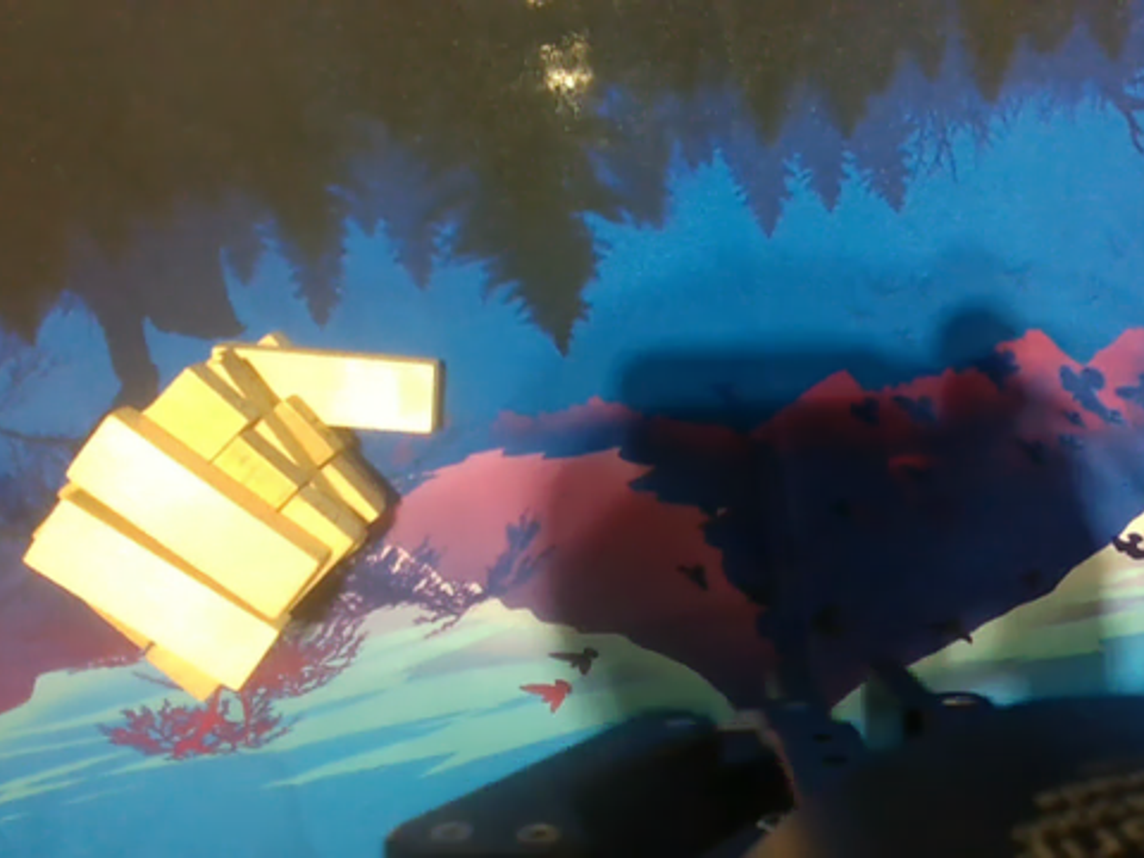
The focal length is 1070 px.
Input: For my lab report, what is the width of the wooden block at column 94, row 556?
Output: about 1.1 inches
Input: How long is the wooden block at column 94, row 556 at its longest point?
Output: about 2.9 inches
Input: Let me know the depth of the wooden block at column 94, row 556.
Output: about 12.9 inches
